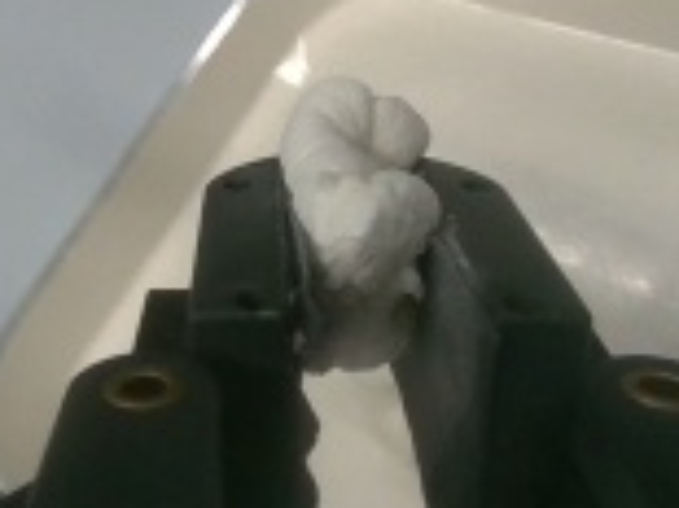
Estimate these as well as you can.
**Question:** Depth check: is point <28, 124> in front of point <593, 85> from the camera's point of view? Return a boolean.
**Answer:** false

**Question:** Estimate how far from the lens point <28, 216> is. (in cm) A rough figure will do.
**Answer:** Approximately 24 cm.

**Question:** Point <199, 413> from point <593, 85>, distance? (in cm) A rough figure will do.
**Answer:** Around 15 cm.

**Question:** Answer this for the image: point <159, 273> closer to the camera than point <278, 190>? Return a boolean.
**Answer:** false

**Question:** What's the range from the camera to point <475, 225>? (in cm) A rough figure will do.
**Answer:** Its depth is about 9 cm.

